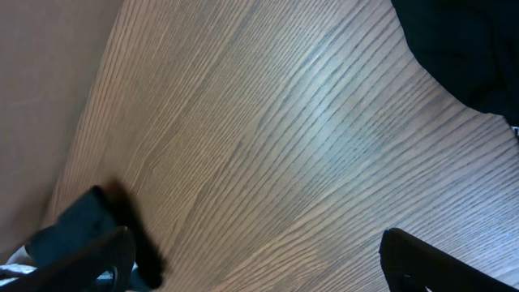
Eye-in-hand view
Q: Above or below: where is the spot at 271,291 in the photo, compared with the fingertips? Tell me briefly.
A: In the photo, the spot at 271,291 is below the fingertips.
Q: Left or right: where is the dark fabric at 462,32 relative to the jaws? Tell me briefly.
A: Hmm, right.
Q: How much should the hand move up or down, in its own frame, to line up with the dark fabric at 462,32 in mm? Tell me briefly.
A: 66 millimeters up in the wrist view.
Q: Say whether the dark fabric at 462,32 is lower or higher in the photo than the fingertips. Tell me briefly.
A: In the photo, the dark fabric at 462,32 appears higher than the fingertips.
